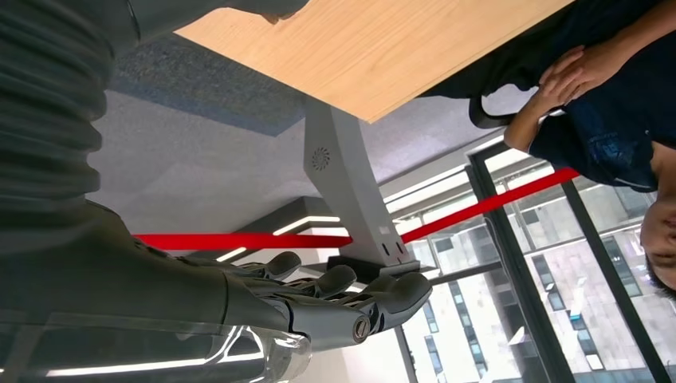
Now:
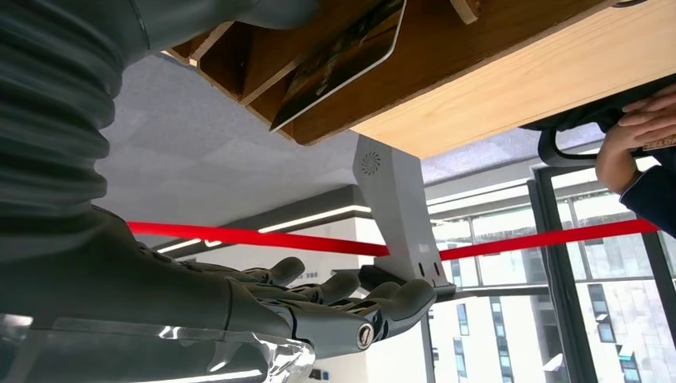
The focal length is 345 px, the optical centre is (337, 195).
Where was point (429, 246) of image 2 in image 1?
[389, 228]
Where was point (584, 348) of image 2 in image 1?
[542, 313]
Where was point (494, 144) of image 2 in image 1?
[430, 136]
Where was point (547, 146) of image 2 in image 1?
[476, 111]
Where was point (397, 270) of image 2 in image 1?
[364, 255]
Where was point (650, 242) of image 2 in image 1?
[574, 203]
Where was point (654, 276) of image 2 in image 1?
[584, 236]
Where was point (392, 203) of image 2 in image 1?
[348, 192]
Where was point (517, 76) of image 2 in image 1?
[441, 17]
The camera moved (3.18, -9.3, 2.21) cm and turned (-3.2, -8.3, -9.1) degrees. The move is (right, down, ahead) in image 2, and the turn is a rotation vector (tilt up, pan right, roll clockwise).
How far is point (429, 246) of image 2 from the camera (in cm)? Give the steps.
Same point in image 1: (389, 228)
Lens distortion: small
With the camera's turn undone = (389, 228) rotated by (3.2, 8.3, 9.1) degrees = (436, 221)
Disparity in y = 221 - 246 = -25 px
Pixels from centre = 221 - 195 = 26 px
Depth = (focal length * move down - pixels from centre * move ahead) / disparity = (345 * (-9.3) - 26 * 2.21) / (-25) = (-3208.5 - 57.46) / (-25) = -3265.96 / (-25) = 130.6 cm
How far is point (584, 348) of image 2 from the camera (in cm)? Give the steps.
Same point in image 1: (542, 313)
Lens distortion: small
With the camera's turn undone = (542, 313) rotated by (3.2, 8.3, 9.1) degrees = (588, 340)
Disparity in y = 340 - 348 = -8 px, too small to triangulate
Depth ~ 309.4 cm
